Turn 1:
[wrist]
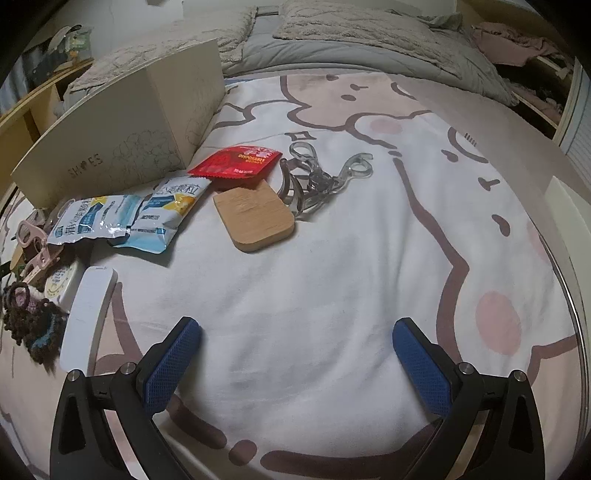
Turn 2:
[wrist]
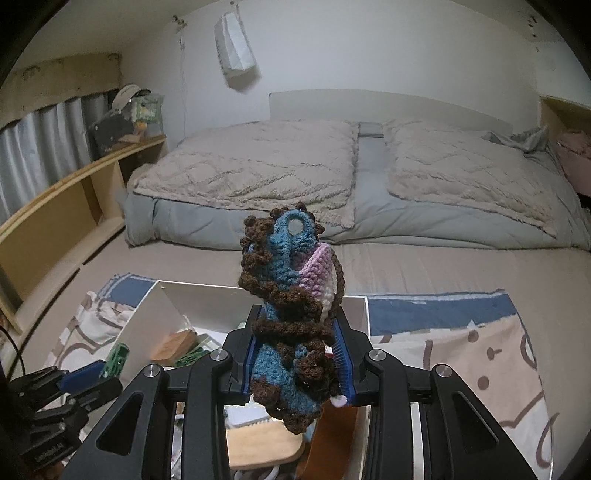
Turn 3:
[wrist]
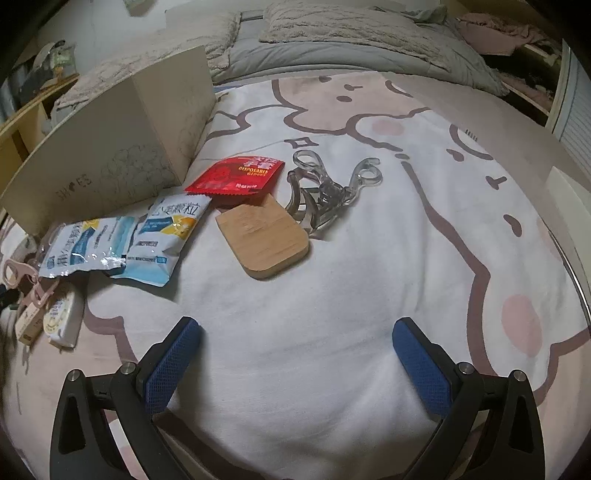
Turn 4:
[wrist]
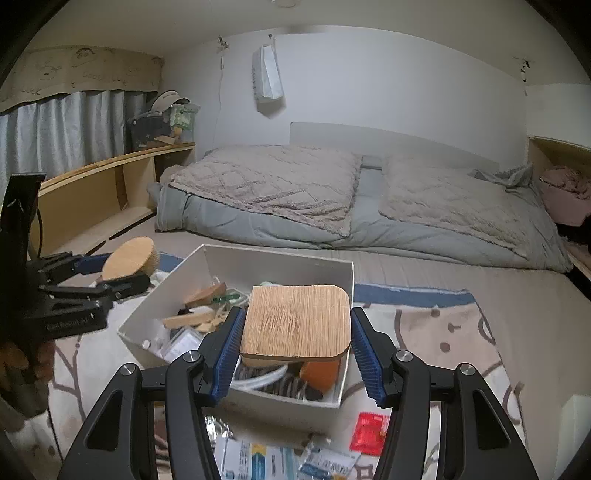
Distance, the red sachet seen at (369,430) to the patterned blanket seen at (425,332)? About 23.4 cm, straight-line.
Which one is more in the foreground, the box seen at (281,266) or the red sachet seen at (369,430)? The red sachet is the nearer one.
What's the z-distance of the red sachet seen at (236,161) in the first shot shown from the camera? Approximately 17.1 cm.
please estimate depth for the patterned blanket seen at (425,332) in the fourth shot Roughly 37.9 cm.
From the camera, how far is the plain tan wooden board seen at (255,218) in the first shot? 14.2 cm or so.
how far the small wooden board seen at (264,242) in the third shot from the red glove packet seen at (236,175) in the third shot Best guess: 6.7 cm.
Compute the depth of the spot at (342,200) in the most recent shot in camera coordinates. Roughly 73.7 cm from the viewpoint.
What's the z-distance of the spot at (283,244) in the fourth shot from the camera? Close to 73.1 cm.
